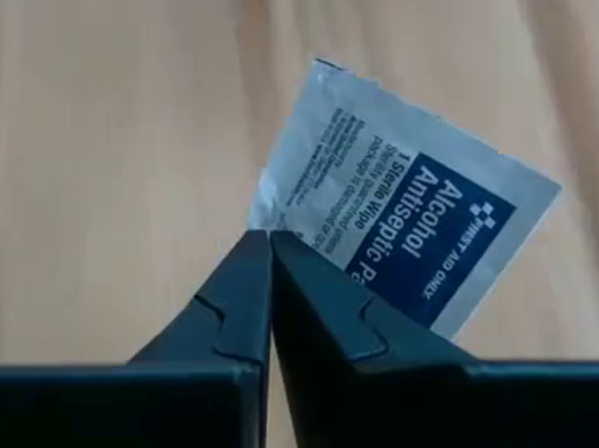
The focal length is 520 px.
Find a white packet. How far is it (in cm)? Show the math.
Location: (416, 207)
Endpoints: (279, 135), (506, 263)
Size in pixels = sqrt((506 - 279)^2 + (263 - 135)^2) = 261 px
Actual size: about 4.5 cm
Distance = focal length * actual size / size in pixels = 520 * 4.5 / 261 = 9.0 cm
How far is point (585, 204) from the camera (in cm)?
15.5
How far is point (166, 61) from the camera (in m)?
0.172
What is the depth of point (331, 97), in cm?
9.6
